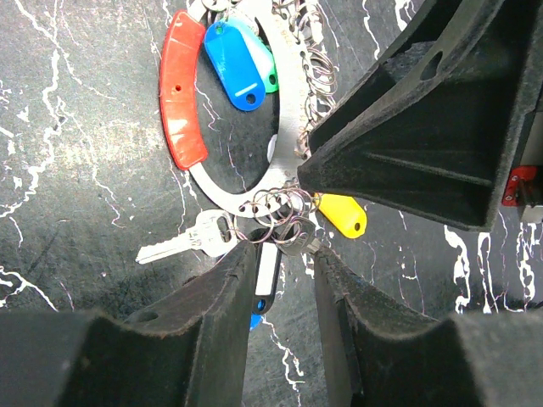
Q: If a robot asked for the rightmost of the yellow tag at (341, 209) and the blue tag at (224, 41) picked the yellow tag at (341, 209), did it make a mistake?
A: no
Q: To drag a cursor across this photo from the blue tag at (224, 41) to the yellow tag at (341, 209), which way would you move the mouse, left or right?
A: right
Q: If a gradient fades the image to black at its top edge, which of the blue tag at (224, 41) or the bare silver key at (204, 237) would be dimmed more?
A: the blue tag
